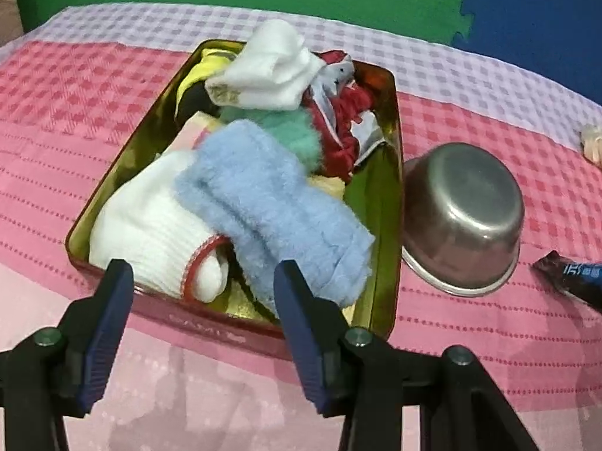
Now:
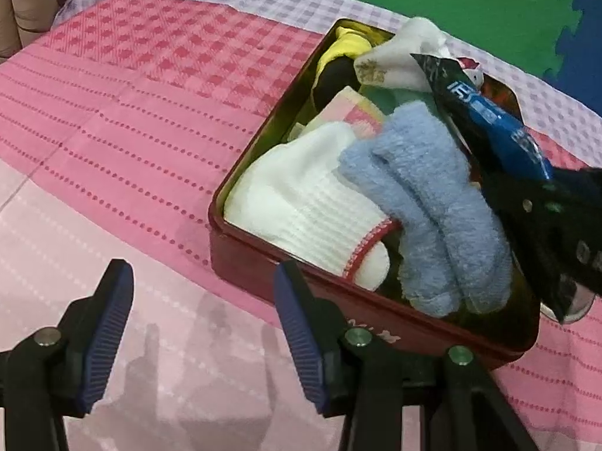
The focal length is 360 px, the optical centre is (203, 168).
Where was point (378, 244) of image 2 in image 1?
[208, 258]
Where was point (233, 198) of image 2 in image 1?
[93, 234]
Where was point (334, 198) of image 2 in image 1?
[175, 220]
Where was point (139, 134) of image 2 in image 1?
[36, 185]
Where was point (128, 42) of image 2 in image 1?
[30, 97]
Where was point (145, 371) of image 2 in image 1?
hidden
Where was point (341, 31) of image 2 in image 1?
[205, 53]
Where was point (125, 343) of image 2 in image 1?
hidden
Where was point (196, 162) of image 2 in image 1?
[80, 202]
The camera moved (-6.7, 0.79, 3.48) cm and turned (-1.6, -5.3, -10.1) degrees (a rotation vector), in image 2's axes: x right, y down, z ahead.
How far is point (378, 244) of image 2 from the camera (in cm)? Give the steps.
Same point in image 1: (208, 258)
Lens distortion: too large to triangulate
Depth: about 14.7 cm
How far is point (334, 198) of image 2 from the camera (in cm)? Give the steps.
Same point in image 1: (175, 220)
Lens distortion: too large to triangulate
Depth: about 16.9 cm
